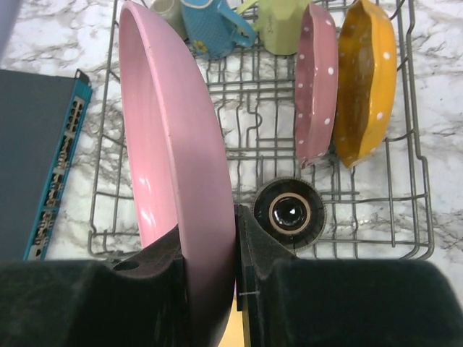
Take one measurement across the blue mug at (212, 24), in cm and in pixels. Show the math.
True size: about 8.7 cm
Edges: (187, 33), (239, 16)
Size in pixels = sqrt((239 - 187)^2 + (33 - 16)^2) = 55 px
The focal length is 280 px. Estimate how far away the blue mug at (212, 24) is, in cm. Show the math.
Depth = focal length * true size / size in pixels = 280 * 8.7 / 55 = 44.3 cm
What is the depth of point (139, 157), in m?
0.248
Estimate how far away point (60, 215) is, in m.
0.503
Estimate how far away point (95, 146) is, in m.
0.513
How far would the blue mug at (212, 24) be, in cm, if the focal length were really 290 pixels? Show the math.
Depth = focal length * true size / size in pixels = 290 * 8.7 / 55 = 45.9 cm
